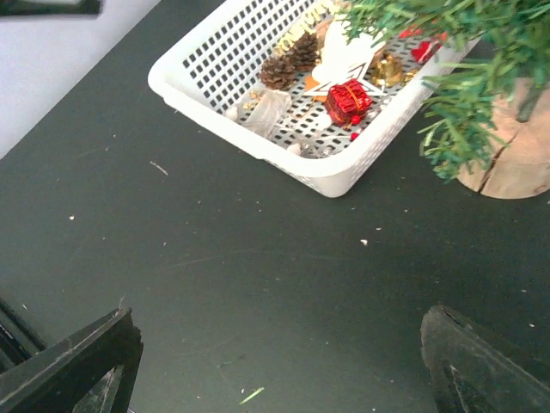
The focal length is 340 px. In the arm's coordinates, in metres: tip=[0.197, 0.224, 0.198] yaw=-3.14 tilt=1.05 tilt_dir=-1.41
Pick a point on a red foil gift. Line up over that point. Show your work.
Red foil gift: at (348, 102)
Where the gripper would land: (346, 386)
Error right in the picture ≈ 0.033 m
Error up in the picture ≈ 0.248 m
Picture right, in the arm's axes = (cos(yaw), sin(yaw)) = (cos(-3.14), sin(-3.14)) = (-1.000, -0.002)
Picture up, in the arm's axes = (-sin(yaw), cos(yaw)) = (0.002, -1.000)
Move = error right × picture right + error up × picture up = 0.033 × (-1.000, -0.002) + 0.248 × (0.002, -1.000) = (-0.033, -0.248) m
New position = tip + move = (0.197, 0.224) + (-0.033, -0.248) = (0.164, -0.024) m
Length of the move = √((-0.033)² + (-0.248)²) = 0.250 m
Lined up before moving (within 0.02 m)? 0.250 ≥ 0.02, so no
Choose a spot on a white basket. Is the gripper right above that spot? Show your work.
White basket: at (204, 75)
Where the gripper would land: (346, 386)
Error right in the picture ≈ -0.123 m
Error up in the picture ≈ 0.320 m
Picture right, in the arm's axes = (cos(yaw), sin(yaw)) = (cos(-3.14), sin(-3.14)) = (-1.000, -0.002)
Picture up, in the arm's axes = (-sin(yaw), cos(yaw)) = (0.002, -1.000)
Move = error right × picture right + error up × picture up = -0.123 × (-1.000, -0.002) + 0.320 × (0.002, -1.000) = (0.124, -0.320) m
New position = tip + move = (0.197, 0.224) + (0.124, -0.320) = (0.321, -0.096) m
Length of the move = √(0.124² + (-0.320)²) = 0.343 m
Lined up (within 0.02 m)? 0.343 ≥ 0.02, so no
